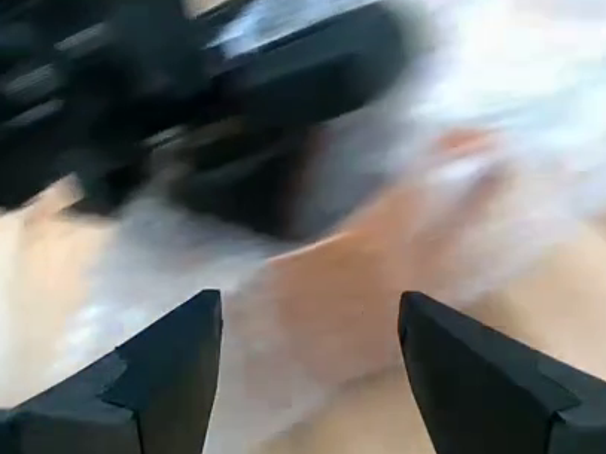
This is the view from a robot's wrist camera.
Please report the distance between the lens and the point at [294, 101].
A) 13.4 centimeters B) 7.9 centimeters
A

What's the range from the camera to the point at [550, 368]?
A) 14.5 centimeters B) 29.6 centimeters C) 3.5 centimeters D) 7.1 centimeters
D

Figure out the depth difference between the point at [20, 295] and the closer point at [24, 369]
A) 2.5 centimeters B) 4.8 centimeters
B

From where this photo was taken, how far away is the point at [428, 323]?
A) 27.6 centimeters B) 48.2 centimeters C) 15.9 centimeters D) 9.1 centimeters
D

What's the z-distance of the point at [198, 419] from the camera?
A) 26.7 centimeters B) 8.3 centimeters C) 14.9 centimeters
B

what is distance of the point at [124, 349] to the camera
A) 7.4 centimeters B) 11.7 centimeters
A

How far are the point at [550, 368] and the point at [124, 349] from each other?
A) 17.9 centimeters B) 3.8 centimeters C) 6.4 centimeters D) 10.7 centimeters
C

